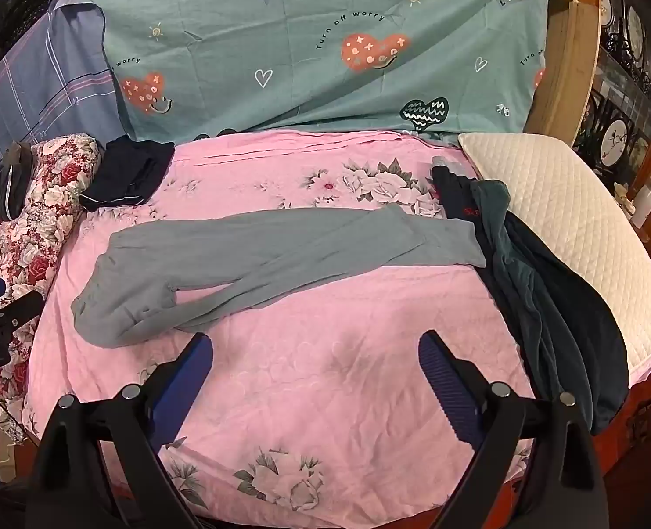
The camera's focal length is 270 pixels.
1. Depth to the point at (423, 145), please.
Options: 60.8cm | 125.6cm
60.8cm
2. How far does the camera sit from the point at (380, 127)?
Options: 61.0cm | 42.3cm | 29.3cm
61.0cm
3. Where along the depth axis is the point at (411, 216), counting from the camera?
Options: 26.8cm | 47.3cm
47.3cm
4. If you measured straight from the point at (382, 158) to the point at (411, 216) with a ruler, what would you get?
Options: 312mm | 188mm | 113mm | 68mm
188mm
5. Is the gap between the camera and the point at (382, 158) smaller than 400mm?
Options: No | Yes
No
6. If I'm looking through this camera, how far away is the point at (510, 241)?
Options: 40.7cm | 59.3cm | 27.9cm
40.7cm
